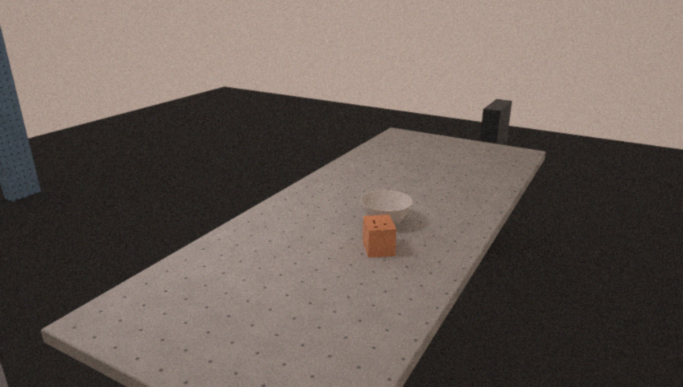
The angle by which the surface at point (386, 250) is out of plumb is 0 degrees.
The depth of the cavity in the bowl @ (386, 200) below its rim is 5.4 cm.
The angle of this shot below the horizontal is 23 degrees.
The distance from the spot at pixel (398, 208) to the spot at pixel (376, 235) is 21.6 cm.
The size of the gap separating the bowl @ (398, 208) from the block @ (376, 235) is 3.1 cm.
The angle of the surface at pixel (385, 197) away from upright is 23 degrees.
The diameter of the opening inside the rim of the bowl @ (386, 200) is 12.4 cm.
